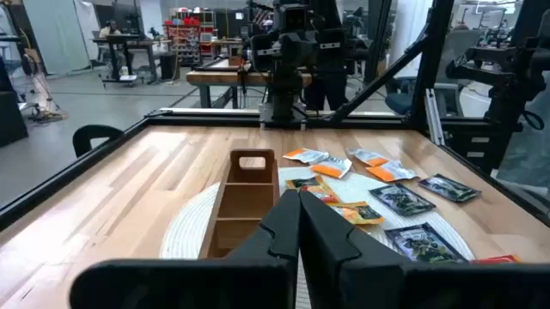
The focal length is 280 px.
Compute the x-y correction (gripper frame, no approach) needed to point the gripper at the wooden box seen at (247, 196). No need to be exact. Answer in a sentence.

In gripper coordinates, pointing the fingers straight at the wooden box seen at (247, 196) calls for a shift of 5 cm left and 13 cm down.

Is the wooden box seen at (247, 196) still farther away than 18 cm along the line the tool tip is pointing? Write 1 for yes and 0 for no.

1

